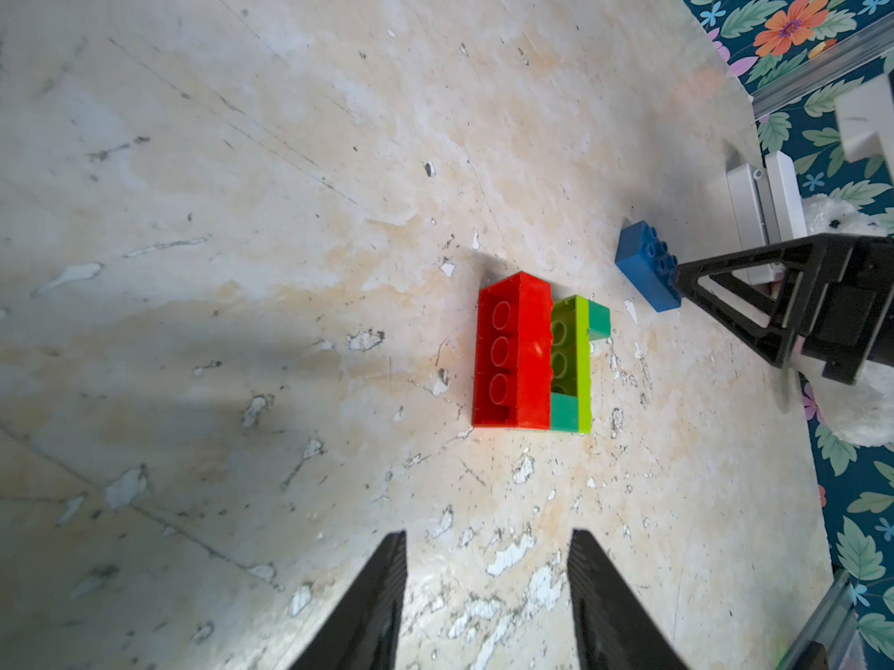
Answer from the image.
Say the move that gets the fingers lined up with the blue brick. Roughly is fine. Reply in plain English. Answer: The gripper is lined up with the blue brick once it moves 4 in to the right and 1 in up.
how far ahead along the gripper direction is the blue brick
Roughly is fine. Reply in plain English. Answer: For the fingertips to be even with the blue brick, the arm must advance 8 in.
